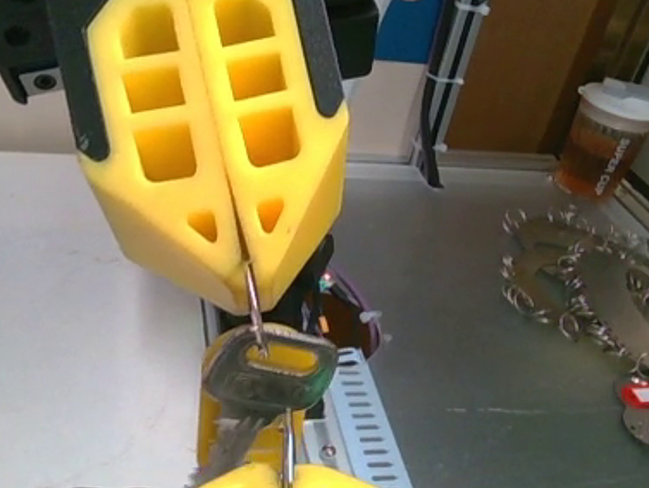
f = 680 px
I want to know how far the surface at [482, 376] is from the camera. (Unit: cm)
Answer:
About 57.6 centimetres
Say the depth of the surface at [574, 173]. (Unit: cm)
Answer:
About 87.3 centimetres
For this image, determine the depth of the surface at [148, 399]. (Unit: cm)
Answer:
About 48.8 centimetres
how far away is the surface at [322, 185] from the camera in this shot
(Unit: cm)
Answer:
About 12.5 centimetres
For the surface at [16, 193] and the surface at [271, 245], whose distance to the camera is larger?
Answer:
The surface at [16, 193]
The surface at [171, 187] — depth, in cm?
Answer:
About 11.9 centimetres
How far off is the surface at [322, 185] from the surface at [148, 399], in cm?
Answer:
About 40.5 centimetres
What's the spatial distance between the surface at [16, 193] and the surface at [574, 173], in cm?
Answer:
About 65.9 centimetres
